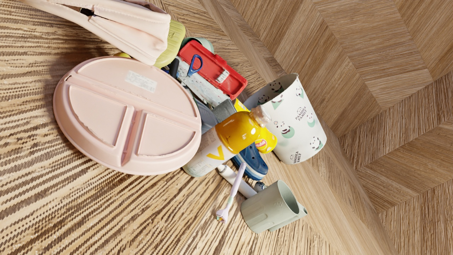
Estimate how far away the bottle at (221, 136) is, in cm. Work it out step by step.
Edges: (183, 168), (267, 112)
Real size across the view: about 18.9 cm
Size in the image = sqrt((267 - 183)^2 + (168 - 112)^2) = 101 px
Focal length: about 320 px
Depth = focal length * real size / size in the image = 320 * 18.9 / 101 = 59.9 cm
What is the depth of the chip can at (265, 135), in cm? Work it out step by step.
Edges: (233, 103), (275, 146)
Real size across the view: about 18.4 cm
Size in the image = sqrt((275 - 233)^2 + (146 - 103)^2) = 60 px
Depth = focal length * real size / size in the image = 320 * 18.4 / 60 = 98.1 cm
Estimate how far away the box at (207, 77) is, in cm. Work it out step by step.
Edges: (178, 51), (235, 99)
Real size across the view: about 19.6 cm
Size in the image = sqrt((235 - 178)^2 + (99 - 51)^2) = 75 px
Depth = focal length * real size / size in the image = 320 * 19.6 / 75 = 83.6 cm
